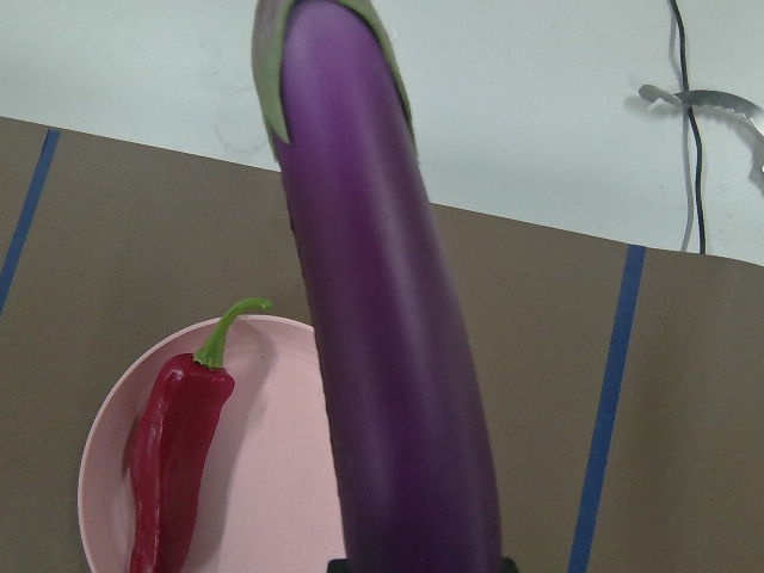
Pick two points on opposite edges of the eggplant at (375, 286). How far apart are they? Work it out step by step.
Real size ~ 2.8 cm
Edges: (308, 299), (448, 272)
Size in pixels = sqrt((448 - 308)**2 + (299 - 272)**2) = 143 px
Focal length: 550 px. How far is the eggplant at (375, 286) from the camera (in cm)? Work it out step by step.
Distance from the camera = focal length * real size / size in pixels = 550 * 2.8 / 143 = 10.8 cm
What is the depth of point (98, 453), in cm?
32.7
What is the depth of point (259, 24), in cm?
11.9
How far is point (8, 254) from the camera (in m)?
0.386
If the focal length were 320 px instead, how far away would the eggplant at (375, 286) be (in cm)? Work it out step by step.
Distance from the camera = focal length * real size / size in pixels = 320 * 2.8 / 143 = 6.3 cm
